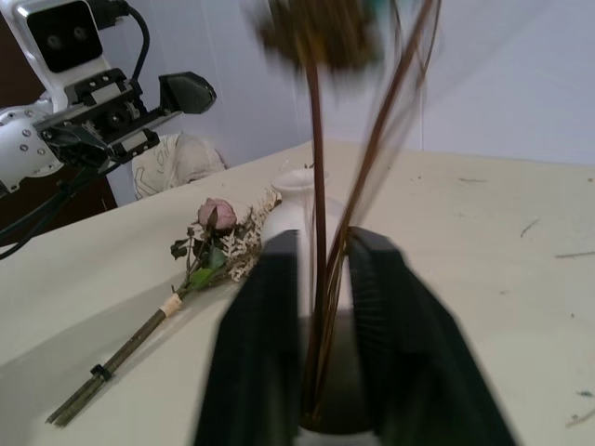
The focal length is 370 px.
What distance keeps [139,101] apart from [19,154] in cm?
12.0

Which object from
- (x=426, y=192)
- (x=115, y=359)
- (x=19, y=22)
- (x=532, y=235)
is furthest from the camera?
(x=426, y=192)

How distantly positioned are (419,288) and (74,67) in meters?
0.28

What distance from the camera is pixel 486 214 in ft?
1.50

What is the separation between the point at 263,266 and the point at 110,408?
0.27m

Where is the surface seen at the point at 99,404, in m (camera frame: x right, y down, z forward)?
(-0.147, 0.140, 0.276)

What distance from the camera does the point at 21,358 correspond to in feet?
1.09

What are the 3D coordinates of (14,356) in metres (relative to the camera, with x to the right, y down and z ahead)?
(-0.258, 0.126, 0.337)

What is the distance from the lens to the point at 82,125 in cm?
25.0

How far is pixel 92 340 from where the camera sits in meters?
0.34

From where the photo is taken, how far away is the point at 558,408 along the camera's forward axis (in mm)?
220

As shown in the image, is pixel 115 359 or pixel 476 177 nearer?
pixel 115 359

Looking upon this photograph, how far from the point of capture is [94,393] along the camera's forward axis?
0.923 feet

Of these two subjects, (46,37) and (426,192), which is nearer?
(46,37)

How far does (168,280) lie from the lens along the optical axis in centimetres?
42.6

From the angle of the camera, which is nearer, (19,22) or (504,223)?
(19,22)

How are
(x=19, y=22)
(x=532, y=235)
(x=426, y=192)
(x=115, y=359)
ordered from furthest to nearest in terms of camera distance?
(x=426, y=192)
(x=532, y=235)
(x=115, y=359)
(x=19, y=22)

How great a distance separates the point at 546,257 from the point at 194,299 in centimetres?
35.7

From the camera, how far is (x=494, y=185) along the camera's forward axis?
0.53 m

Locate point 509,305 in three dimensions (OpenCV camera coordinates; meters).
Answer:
(0.184, 0.071, 0.306)

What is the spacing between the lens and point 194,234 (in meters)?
0.39

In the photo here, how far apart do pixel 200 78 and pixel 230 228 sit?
0.605 ft

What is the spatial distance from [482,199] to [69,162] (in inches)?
18.93
